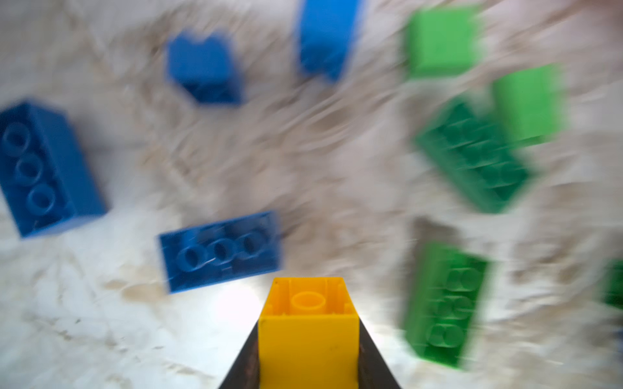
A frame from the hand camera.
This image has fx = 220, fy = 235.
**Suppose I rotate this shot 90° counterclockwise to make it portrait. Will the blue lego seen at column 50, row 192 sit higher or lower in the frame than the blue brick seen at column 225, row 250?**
lower

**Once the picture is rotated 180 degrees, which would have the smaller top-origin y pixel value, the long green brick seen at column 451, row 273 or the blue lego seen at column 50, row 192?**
the long green brick

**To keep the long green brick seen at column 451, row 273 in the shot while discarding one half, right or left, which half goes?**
left

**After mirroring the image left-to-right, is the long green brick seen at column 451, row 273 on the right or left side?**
left

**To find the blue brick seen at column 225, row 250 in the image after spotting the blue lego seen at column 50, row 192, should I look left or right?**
right

